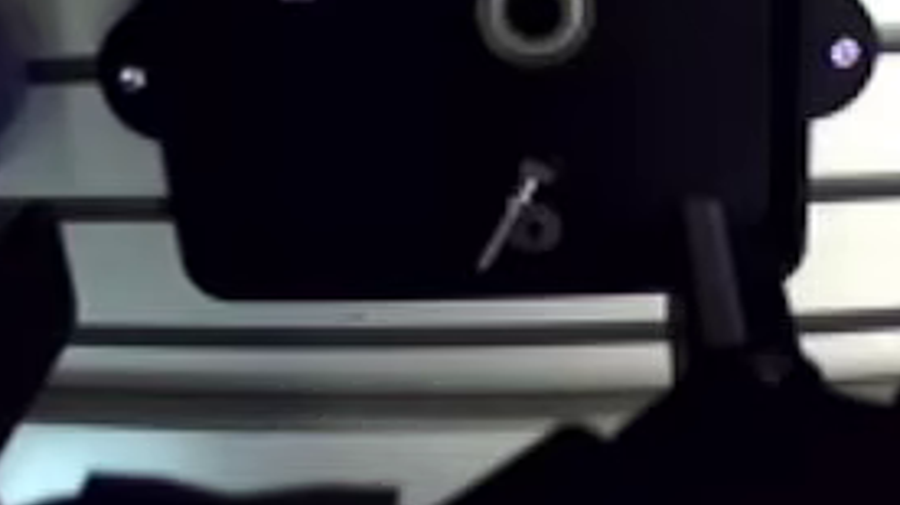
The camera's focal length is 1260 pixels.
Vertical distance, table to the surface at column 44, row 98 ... 0.000 meters
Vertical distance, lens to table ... 0.368 meters
